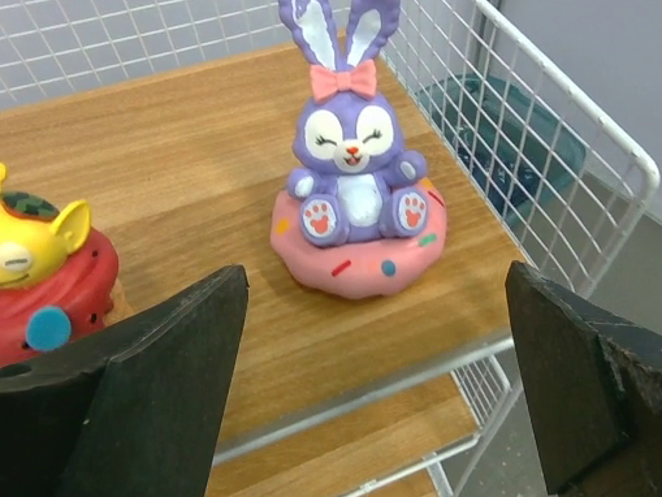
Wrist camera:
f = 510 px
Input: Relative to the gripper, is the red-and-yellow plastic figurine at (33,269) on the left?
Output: Yep
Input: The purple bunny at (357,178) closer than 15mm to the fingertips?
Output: Nope
